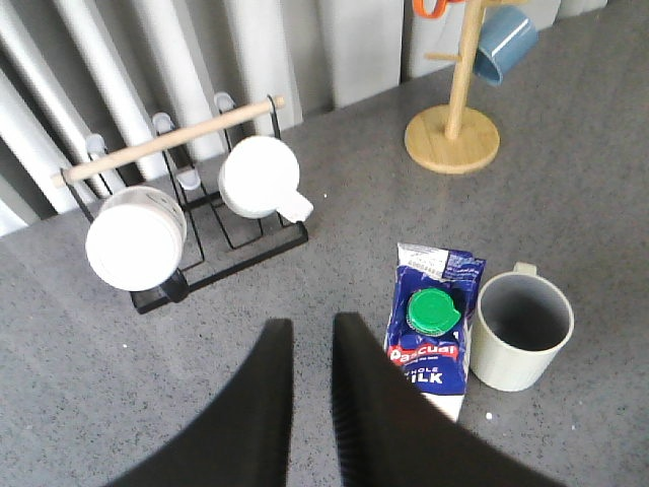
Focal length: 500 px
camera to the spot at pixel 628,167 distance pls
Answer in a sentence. The camera is separated from the spot at pixel 628,167 by 675 millimetres.
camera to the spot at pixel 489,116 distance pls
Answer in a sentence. The camera is separated from the spot at pixel 489,116 by 767 millimetres.
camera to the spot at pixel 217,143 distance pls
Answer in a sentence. The camera is separated from the spot at pixel 217,143 by 744 millimetres.
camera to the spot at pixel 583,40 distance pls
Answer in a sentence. The camera is separated from the spot at pixel 583,40 by 849 millimetres.
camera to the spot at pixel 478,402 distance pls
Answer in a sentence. The camera is separated from the spot at pixel 478,402 by 503 millimetres.
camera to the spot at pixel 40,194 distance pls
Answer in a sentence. The camera is separated from the spot at pixel 40,194 by 699 millimetres.
